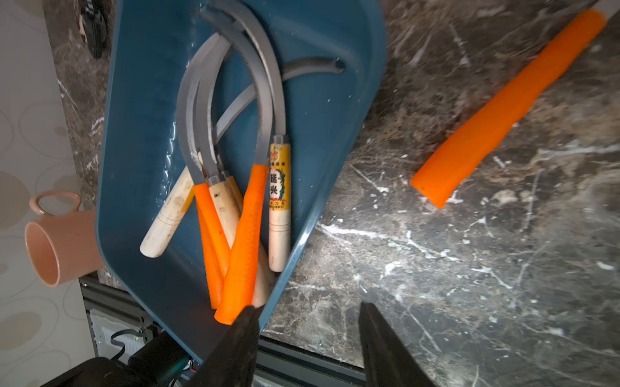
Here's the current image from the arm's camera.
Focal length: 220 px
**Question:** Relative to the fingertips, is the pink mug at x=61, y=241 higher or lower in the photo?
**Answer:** higher

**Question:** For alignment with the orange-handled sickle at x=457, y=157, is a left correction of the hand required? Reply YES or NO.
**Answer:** NO

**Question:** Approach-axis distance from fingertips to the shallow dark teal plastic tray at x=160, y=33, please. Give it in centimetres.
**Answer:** 20.4 cm

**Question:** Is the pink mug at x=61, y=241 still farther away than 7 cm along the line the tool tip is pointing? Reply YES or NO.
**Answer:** YES

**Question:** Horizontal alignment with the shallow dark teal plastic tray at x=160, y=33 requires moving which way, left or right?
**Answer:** left

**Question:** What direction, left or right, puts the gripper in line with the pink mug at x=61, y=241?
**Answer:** left

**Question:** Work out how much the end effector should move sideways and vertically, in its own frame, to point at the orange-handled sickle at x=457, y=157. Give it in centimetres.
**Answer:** 11.1 cm right, 3.6 cm up

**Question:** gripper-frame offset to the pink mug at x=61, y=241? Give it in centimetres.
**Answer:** 33.1 cm left, 9.4 cm down, 16.4 cm forward

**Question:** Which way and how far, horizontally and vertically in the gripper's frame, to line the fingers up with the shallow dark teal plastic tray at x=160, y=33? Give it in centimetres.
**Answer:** 15.6 cm left, 12.6 cm up

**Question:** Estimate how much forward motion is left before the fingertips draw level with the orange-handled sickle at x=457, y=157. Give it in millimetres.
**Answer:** 96 mm

